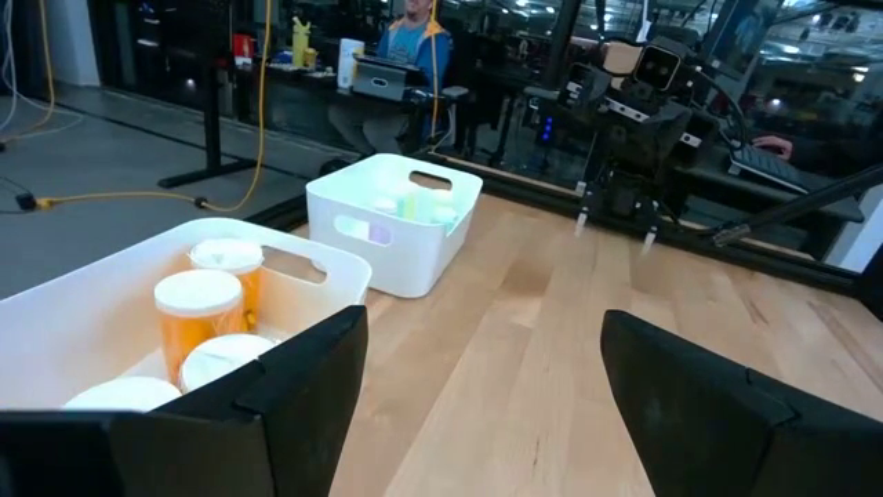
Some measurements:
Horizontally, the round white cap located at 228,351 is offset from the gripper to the left.
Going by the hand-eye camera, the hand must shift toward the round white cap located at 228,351 down.
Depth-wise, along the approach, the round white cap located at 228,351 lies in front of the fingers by 8.6 cm.
